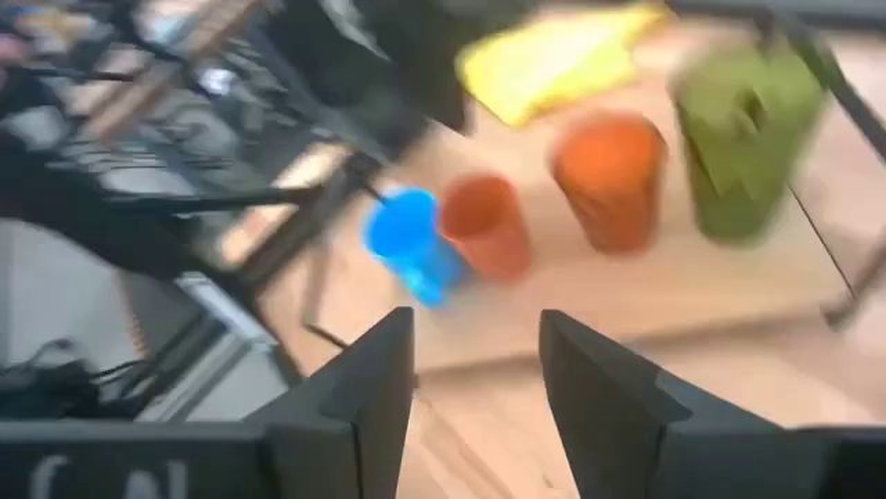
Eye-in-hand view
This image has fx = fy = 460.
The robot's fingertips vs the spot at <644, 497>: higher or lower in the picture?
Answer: Higher.
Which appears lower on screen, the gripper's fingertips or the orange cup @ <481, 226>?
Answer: The gripper's fingertips.
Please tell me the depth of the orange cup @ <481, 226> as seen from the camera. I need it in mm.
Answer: Approximately 464mm.
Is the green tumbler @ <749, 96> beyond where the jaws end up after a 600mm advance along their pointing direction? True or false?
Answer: False.
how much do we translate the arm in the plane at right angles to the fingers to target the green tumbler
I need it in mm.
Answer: Right by 207mm and up by 45mm.
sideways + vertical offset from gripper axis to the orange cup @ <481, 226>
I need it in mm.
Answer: Right by 29mm and down by 85mm.
